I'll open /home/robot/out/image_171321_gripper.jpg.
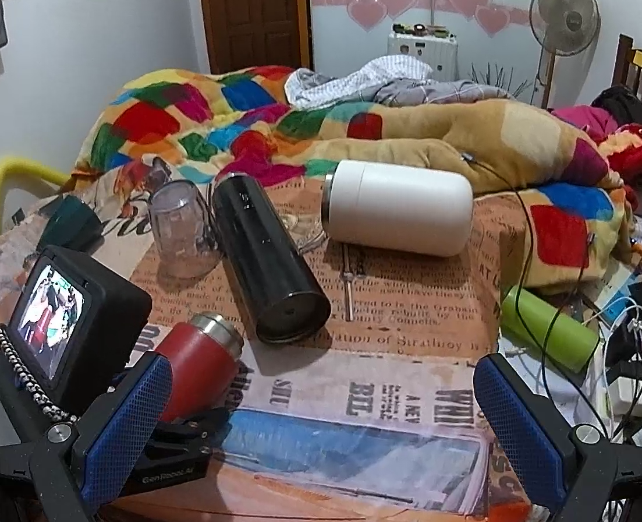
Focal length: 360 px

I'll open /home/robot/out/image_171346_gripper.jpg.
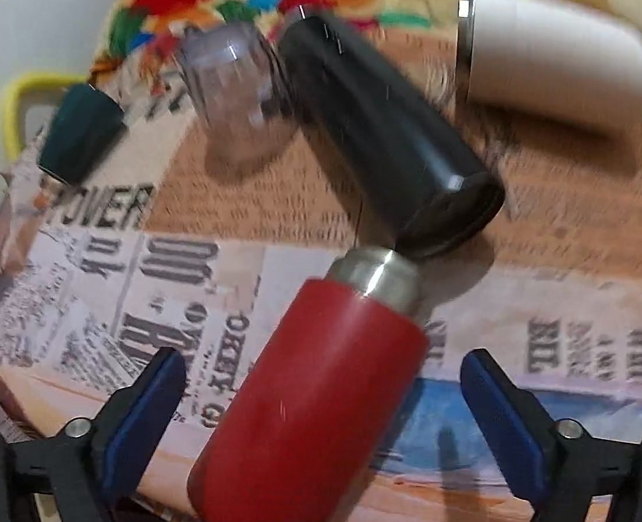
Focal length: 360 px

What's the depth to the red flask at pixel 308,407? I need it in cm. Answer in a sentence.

From the viewpoint of this photo, the red flask at pixel 308,407 is 11.6 centimeters away.

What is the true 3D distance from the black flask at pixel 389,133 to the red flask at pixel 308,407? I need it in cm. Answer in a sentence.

The 3D distance between the black flask at pixel 389,133 and the red flask at pixel 308,407 comes to 12.0 centimeters.

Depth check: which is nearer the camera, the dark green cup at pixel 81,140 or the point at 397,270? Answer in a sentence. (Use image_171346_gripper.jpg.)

Comparing the dark green cup at pixel 81,140 with the point at 397,270, the nearer to the camera is the point at 397,270.

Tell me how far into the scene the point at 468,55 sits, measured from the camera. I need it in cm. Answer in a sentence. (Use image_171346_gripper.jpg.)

The distance between the lens and the point at 468,55 is 17.9 centimeters.

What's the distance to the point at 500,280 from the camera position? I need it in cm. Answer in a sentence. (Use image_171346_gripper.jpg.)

The range from the camera to the point at 500,280 is 17.1 centimeters.

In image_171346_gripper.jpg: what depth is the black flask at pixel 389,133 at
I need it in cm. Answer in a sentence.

From where the picture was taken, the black flask at pixel 389,133 is about 15.5 centimeters away.

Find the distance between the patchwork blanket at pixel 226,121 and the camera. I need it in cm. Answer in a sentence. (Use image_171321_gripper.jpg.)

The patchwork blanket at pixel 226,121 sits 91.2 centimeters from the camera.

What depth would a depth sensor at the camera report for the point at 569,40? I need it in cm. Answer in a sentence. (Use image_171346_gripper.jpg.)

The point at 569,40 lies at roughly 14.4 centimeters from the camera.

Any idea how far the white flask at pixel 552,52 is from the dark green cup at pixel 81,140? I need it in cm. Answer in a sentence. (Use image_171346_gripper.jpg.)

The direct distance between the white flask at pixel 552,52 and the dark green cup at pixel 81,140 works out to 37.4 centimeters.

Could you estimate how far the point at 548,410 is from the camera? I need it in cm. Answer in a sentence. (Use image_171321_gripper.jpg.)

From the lens, the point at 548,410 is about 7.8 centimeters away.

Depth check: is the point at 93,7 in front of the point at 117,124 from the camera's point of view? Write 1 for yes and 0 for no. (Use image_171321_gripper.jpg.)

0

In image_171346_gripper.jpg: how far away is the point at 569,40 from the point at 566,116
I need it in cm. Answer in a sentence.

The distance from the point at 566,116 to the point at 569,40 is 5.6 centimeters.

